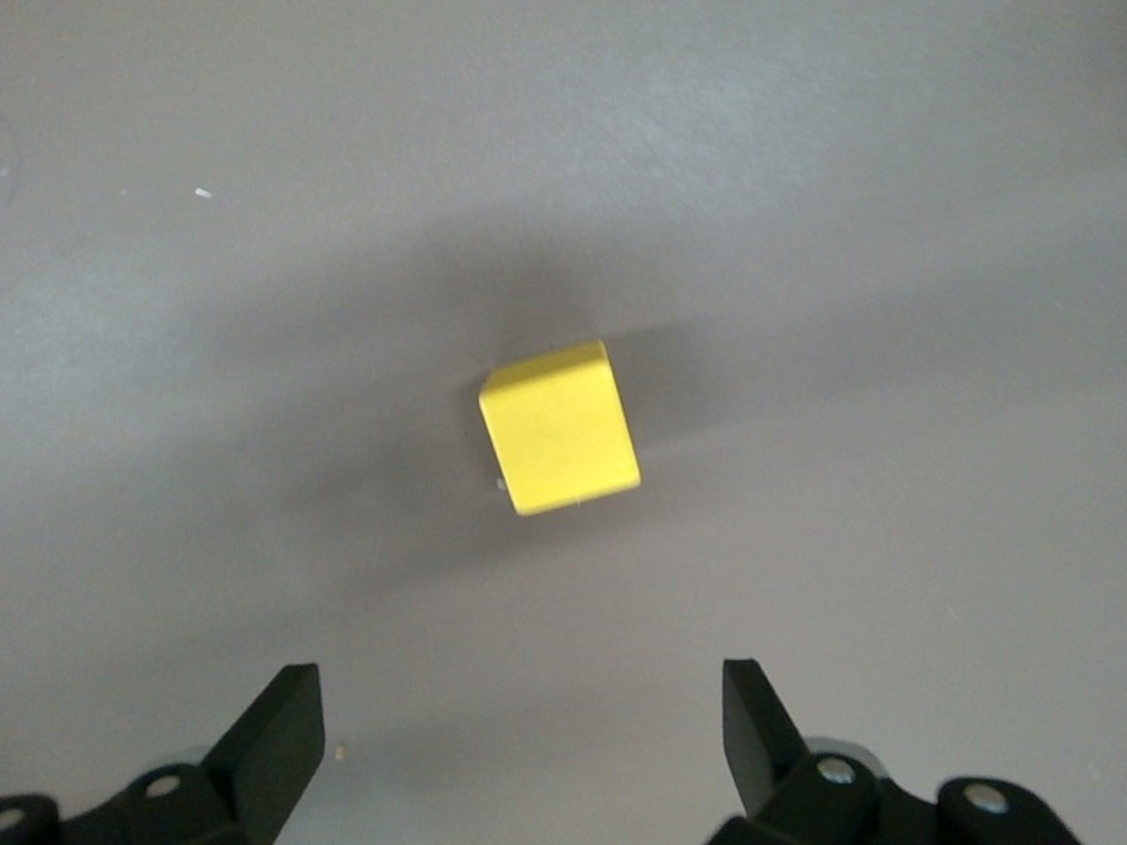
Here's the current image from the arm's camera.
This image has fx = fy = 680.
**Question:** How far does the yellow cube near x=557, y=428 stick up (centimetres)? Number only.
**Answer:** 4.6

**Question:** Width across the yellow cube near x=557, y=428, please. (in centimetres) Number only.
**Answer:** 5.0

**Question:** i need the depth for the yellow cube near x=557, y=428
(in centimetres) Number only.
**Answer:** 25.7

